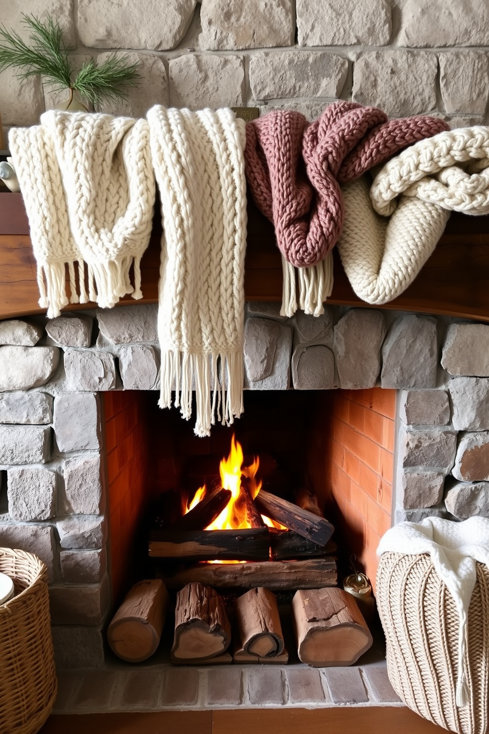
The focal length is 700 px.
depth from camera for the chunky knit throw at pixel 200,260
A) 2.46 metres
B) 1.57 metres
B

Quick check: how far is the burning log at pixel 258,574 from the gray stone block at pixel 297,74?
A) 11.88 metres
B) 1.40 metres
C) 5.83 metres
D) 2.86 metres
B

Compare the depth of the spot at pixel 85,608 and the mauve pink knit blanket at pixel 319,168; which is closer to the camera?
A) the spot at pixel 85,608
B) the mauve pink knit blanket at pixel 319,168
B

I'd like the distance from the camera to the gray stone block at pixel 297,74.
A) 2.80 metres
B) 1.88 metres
B

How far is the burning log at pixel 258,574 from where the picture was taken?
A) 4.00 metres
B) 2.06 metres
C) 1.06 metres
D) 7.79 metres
B

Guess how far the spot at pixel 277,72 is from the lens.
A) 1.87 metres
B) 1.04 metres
A

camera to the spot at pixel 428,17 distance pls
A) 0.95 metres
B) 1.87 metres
B

